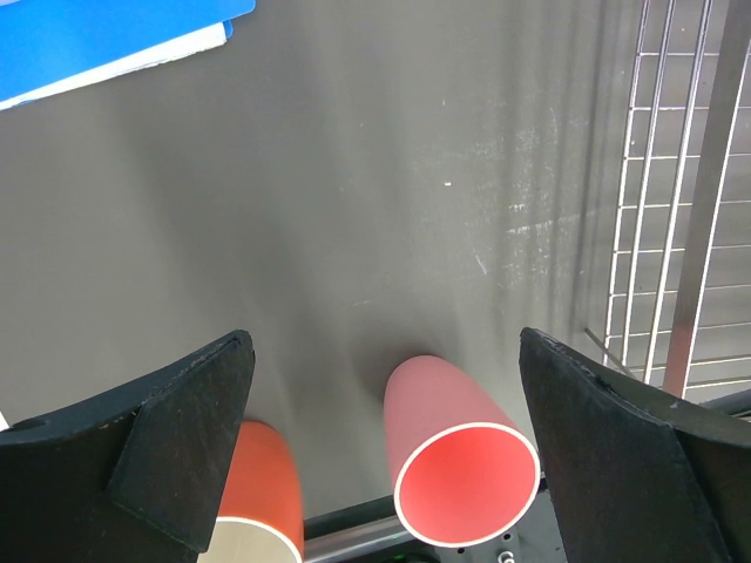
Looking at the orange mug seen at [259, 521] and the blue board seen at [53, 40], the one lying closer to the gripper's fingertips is the orange mug.
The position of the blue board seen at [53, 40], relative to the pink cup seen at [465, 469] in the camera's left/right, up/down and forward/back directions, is 22.3cm to the left, 24.2cm up and 4.5cm back.
